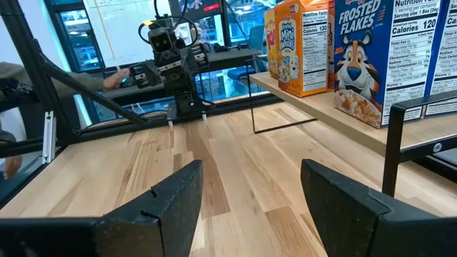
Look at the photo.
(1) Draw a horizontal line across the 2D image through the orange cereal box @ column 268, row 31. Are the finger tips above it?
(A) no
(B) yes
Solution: A
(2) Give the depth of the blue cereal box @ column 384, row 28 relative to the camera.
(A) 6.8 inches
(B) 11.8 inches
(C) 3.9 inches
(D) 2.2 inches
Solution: A
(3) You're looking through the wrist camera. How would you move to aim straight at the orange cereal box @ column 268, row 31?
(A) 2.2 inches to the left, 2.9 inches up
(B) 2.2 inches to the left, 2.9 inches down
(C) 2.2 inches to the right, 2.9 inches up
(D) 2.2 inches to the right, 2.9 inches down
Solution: C
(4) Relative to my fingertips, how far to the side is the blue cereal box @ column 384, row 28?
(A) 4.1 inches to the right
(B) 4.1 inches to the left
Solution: A
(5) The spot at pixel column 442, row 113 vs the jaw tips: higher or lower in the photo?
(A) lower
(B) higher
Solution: B
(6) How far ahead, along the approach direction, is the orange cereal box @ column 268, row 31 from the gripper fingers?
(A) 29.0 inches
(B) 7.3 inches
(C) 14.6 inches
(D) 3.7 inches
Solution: C
